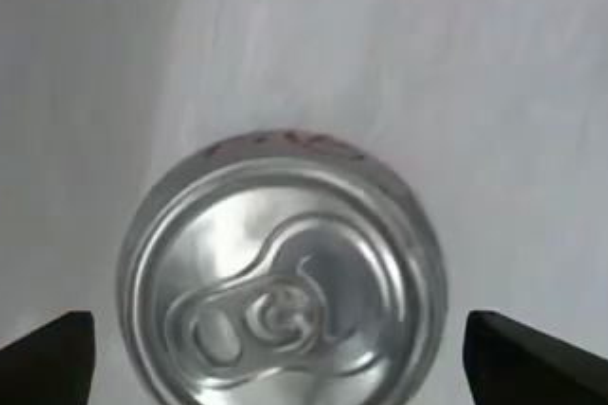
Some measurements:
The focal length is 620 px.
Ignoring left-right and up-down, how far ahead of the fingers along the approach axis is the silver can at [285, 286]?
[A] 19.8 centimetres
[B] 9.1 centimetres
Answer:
B
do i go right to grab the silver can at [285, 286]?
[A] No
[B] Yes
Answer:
B
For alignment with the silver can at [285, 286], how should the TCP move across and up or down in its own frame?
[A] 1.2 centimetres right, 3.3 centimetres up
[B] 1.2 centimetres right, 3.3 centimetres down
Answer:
B
